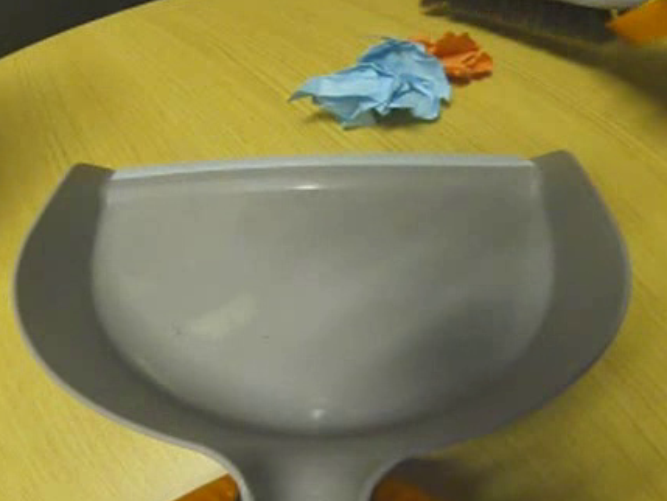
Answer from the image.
- What's the length of the vector from the grey dustpan at x=319, y=282 to the orange paper at x=464, y=56, in m? Tell me briefly.
- Somewhere around 0.226 metres.
- which of the grey dustpan at x=319, y=282 and the orange paper at x=464, y=56 does the camera see from farther away
Answer in a sentence.
- It would be the orange paper.
- I want to know how far the spot at x=509, y=302 is from the camera. Measure in m. Tell me briefly.
- Somewhere near 0.177 metres.
- What's the 3D distance the spot at x=173, y=192 to the spot at x=204, y=248, in m? Answer in a sentence.
- My estimate is 0.037 metres.
